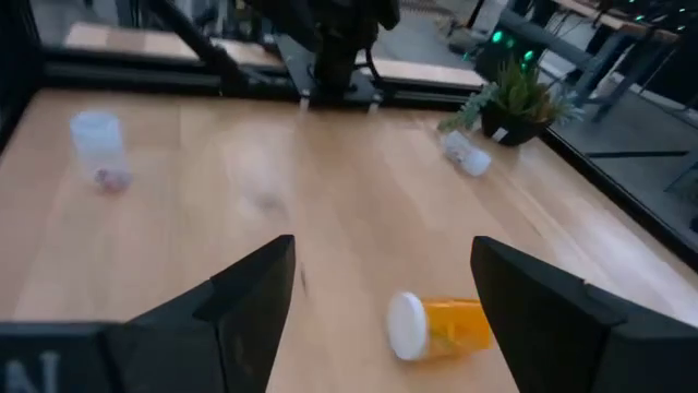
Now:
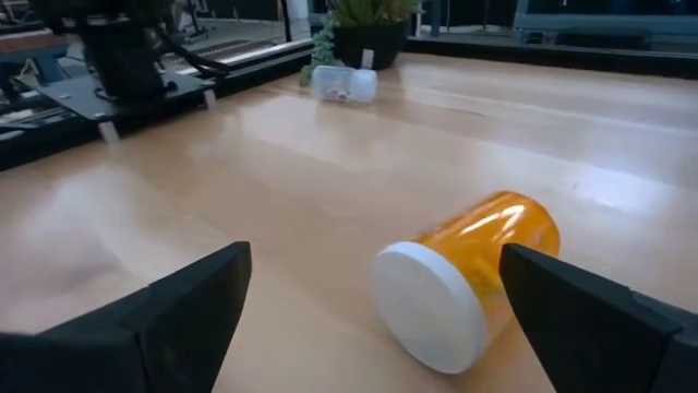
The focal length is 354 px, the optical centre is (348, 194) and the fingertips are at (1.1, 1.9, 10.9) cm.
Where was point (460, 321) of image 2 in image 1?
[416, 343]
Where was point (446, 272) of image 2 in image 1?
[422, 322]
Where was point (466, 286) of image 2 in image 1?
[425, 333]
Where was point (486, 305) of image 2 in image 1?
[431, 345]
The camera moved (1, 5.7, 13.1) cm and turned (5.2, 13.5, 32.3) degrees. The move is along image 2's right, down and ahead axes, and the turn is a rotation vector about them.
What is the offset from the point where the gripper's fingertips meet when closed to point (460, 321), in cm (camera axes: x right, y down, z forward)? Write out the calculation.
Same point in image 1: (416, 343)
Lens distortion: small
With the camera's turn undone = (416, 343) rotated by (-5.2, -13.5, -32.3) degrees = (414, 336)
Parallax in x = 414 - 460 = -46 px
Pixels from centre = 414 - 348 = 66 px
Depth = (focal length * move right - pixels from centre * move ahead) / parallax = (354 * 1 - 66 * 13.1) / (-46) = (354 - 864.6) / (-46) = -510.6 / (-46) = 11.1 cm
Right of the camera = (x - centre x) * depth / focal length = (460 - 348) * 11.1 / 354 = 3.5 cm
Down from the camera = (y - centre y) * depth / focal length = (321 - 194) * 11.1 / 354 = 4.0 cm
From the fingertips = (right, down, depth) - fingertips = (3.5, 4.0, 11.1) - (1.1, 1.9, 10.9) = (2.4, 2.1, 0.2) cm
Would the fingertips close on that exact spot? no
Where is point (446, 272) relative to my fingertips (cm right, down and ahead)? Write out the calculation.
Same point in image 1: (422, 322)
Lens distortion: small
With the camera's turn undone = (422, 322) rotated by (-5.2, -13.5, -32.3) degrees = (407, 315)
Parallax in y = 315 - 272 = 43 px
Pixels from centre = 315 - 194 = 121 px
Depth = (focal length * move down - pixels from centre * move ahead) / parallax = (354 * 5.7 - 121 * 13.1) / 43 = (2017.8 - 1585.1) / 43 = 432.7 / 43 = 10.1 cm
Right of the camera = (x - centre x) * depth / focal length = (446 - 348) * 10.1 / 354 = 2.8 cm
Down from the camera = (y - centre y) * depth / focal length = (272 - 194) * 10.1 / 354 = 2.2 cm
From the fingertips = (right, down, depth) - fingertips = (2.8, 2.2, 10.1) - (1.1, 1.9, 10.9) = (1.7, 0.3, -0.8) cm
Would the fingertips close on that exact spot? yes
